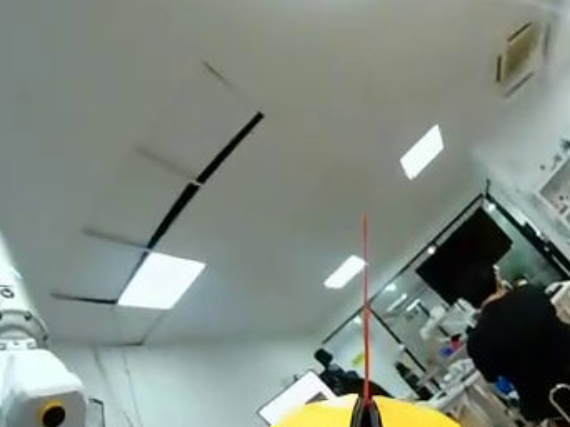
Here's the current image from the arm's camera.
Can you tell how far pixel x=552, y=65 is from the camera? 3.71 m
In this picture, how far from the camera is pixel x=297, y=241? 3.64 m
Give the depth of pixel x=312, y=110 relative to the camera. 2.38 m
How far from pixel x=552, y=65 is pixel x=312, y=110? 4.11 m
More than 2.2 m between the camera and pixel x=179, y=377? True or false? true
